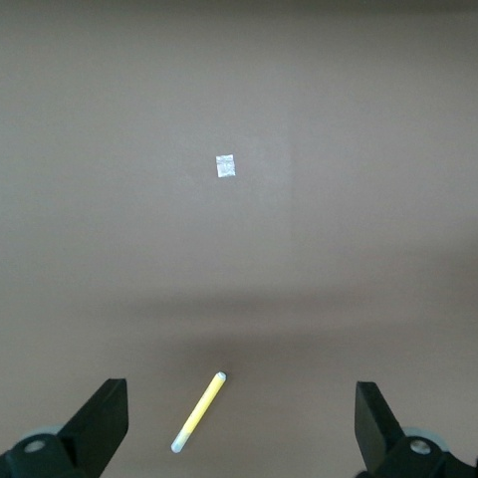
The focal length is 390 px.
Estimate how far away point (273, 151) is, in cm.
54.3
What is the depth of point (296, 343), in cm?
56.4
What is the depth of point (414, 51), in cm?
54.4
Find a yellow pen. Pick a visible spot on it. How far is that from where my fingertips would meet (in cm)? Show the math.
Where the fingertips would meet: at (242, 389), depth ≈ 16.4 cm
Yellow pen: at (199, 411), depth ≈ 55.3 cm
Forward = object depth - fingertip depth = 55.3 - 16.4 = 38.9 cm
Right of the fingertips ≈ -8.7 cm
Down from the fingertips ≈ 18.0 cm
Distance = sqrt(forward^2 + right^2 + down^2) = sqrt(38.9^2 + (-8.7)^2 + 18.0^2) = 43.7 cm
